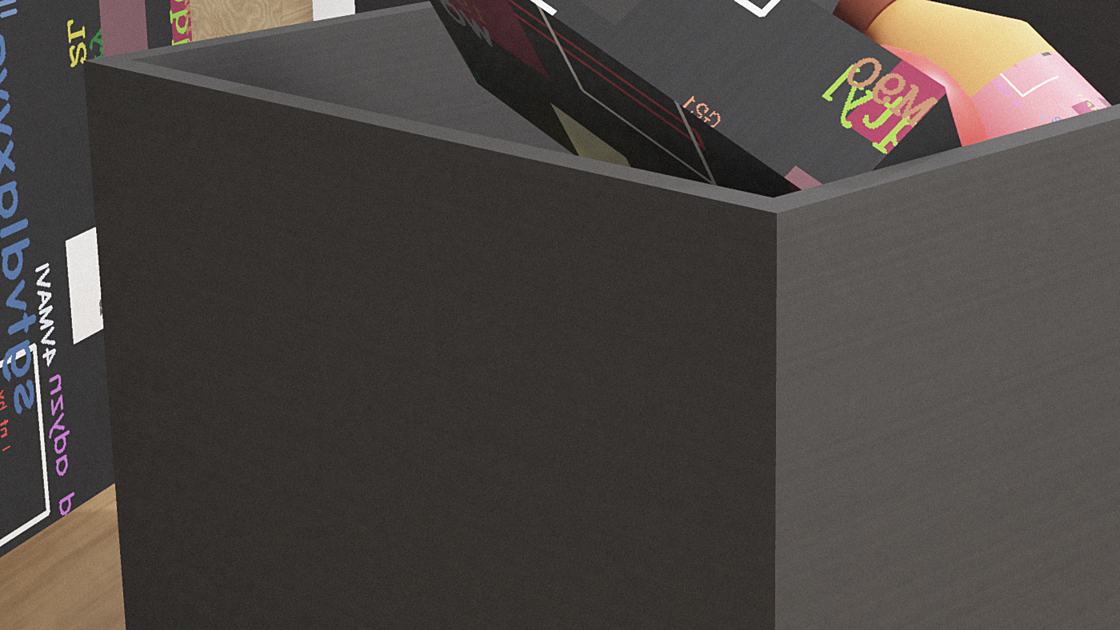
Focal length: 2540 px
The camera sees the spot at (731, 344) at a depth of 21.7 inches.
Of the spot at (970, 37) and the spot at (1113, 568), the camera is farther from the spot at (970, 37).
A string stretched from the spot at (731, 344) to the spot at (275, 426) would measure 6.9 inches.
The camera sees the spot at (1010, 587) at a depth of 24.5 inches.
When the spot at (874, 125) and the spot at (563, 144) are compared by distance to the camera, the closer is the spot at (874, 125).
